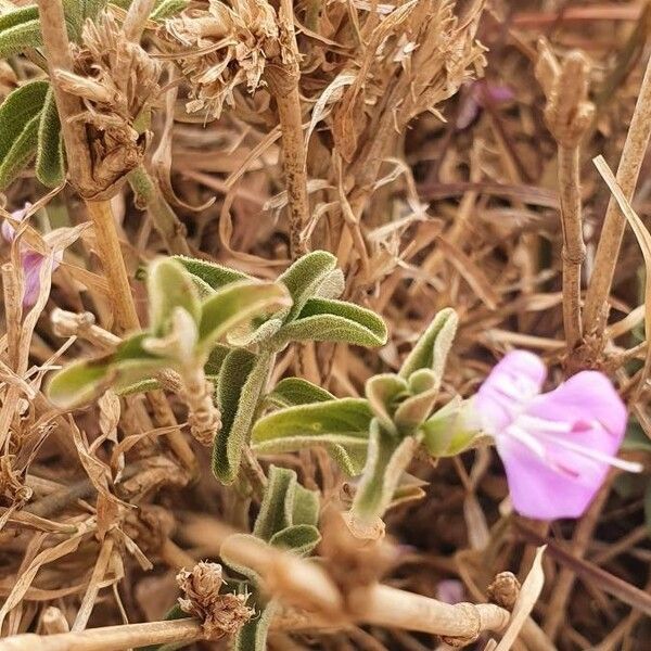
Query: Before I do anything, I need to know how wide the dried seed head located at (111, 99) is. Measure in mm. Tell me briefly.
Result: Maybe 12 mm.
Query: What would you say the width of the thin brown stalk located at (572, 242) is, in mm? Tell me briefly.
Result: Best guess: 3 mm.
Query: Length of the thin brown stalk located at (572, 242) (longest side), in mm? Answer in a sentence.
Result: I make the thin brown stalk located at (572, 242) about 29 mm.
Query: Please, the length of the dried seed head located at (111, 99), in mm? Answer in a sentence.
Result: It's 25 mm long.
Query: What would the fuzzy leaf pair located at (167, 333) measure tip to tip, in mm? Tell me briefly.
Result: 31 mm or so.
